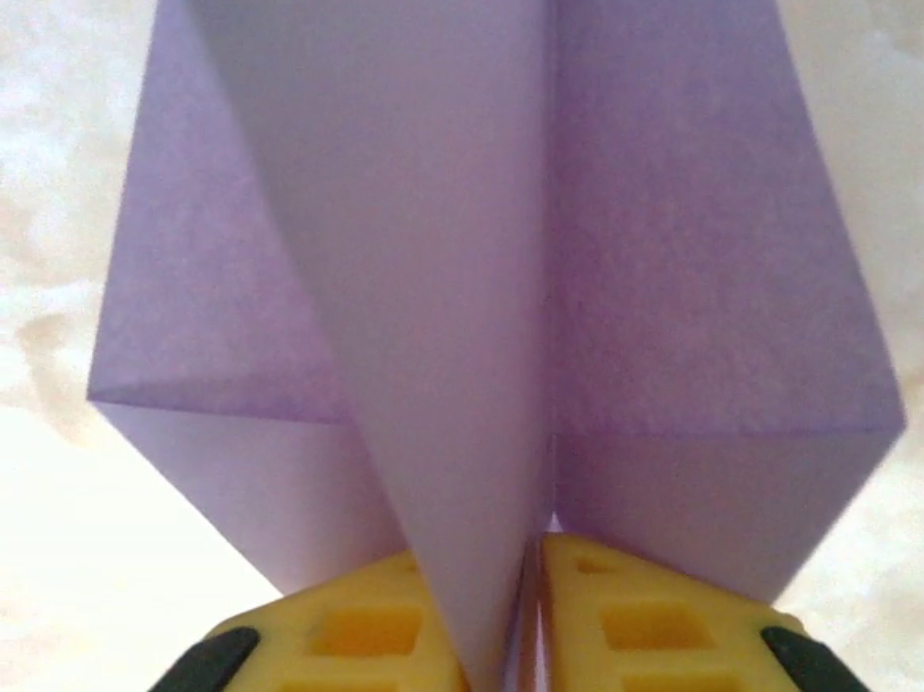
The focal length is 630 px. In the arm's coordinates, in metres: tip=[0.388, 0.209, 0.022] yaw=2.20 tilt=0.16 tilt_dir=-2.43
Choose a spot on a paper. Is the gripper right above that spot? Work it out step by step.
Paper: at (597, 256)
Where the gripper would land: (512, 515)
Offset right in the image ≈ 0.012 m
Offset up in the image ≈ 0.044 m
Image right, in the arm's axes = (cos(yaw), sin(yaw)) = (cos(2.20), sin(2.20)) = (-0.589, 0.808)
Image up, in the arm's axes = (-sin(yaw), cos(yaw)) = (-0.808, -0.589)
Move = offset right × image right + offset up × image up = 0.012 × (-0.589, 0.808) + 0.044 × (-0.808, -0.589) = (-0.043, -0.016) m
Target = tip + move = (0.388, 0.209) + (-0.043, -0.016) = (0.345, 0.193) m
Distance to move = √((-0.043)² + (-0.016)²) = 0.046 m
Lined up (within 0.02 m)? 0.046 ≥ 0.02, so no
